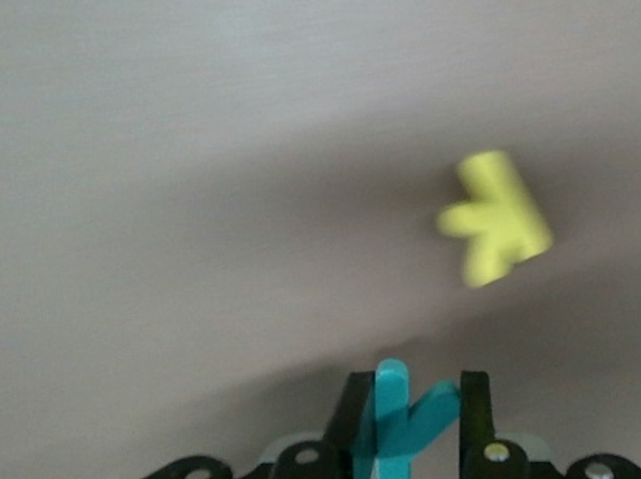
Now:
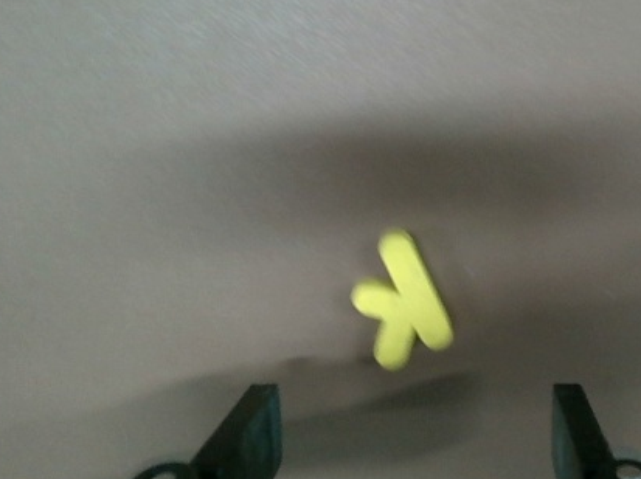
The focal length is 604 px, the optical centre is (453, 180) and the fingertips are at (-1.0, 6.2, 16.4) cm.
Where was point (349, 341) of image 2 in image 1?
[444, 273]
